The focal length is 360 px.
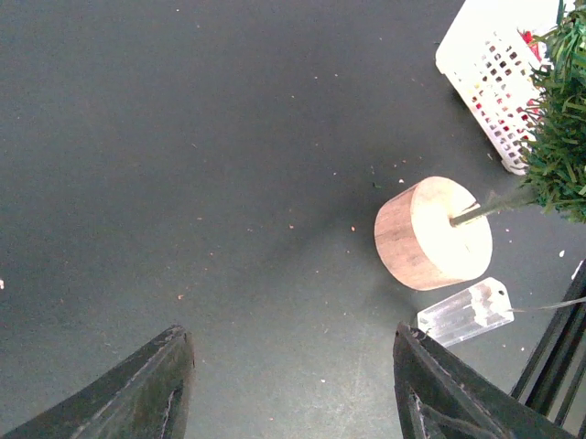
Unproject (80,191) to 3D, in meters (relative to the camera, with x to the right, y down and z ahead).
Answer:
(-0.144, -0.021, 0.239)

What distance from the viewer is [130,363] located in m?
0.07

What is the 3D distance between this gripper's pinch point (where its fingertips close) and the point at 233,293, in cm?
17.1

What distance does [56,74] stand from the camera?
25.9 cm

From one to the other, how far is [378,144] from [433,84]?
15.3cm

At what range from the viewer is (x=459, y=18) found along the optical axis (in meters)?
0.41

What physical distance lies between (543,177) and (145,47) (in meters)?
0.31

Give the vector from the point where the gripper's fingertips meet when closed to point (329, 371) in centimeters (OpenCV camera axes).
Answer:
(2.6, 8.0, 17.4)

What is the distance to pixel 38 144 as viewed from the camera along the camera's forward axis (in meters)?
0.24

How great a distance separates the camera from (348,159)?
35.0 centimetres

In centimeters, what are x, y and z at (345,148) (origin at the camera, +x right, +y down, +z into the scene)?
(5.1, -7.2, 35.3)

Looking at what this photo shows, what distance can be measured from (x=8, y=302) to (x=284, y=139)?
231 millimetres

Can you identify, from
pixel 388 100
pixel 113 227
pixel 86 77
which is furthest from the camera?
pixel 388 100

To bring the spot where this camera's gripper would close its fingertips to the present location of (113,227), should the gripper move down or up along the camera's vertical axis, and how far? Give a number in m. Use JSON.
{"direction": "up", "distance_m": 0.030}

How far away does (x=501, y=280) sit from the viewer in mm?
385

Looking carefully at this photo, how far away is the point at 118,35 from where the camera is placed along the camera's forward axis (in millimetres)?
291

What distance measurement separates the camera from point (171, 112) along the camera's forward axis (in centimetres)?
28.7

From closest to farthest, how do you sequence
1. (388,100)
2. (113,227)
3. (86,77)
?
(113,227)
(86,77)
(388,100)

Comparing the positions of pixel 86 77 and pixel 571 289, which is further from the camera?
pixel 571 289

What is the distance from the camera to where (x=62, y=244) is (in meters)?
0.23

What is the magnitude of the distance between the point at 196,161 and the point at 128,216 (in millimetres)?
68

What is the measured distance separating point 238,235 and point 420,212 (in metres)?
0.15

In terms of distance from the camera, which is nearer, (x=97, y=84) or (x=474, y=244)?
(x=97, y=84)

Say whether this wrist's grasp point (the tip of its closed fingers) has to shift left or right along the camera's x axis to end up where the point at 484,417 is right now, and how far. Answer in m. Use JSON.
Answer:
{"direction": "right", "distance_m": 0.028}

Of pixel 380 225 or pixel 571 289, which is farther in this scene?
pixel 571 289

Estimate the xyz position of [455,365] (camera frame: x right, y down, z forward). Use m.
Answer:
(0.031, 0.028, 0.069)

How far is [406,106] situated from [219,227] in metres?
0.27
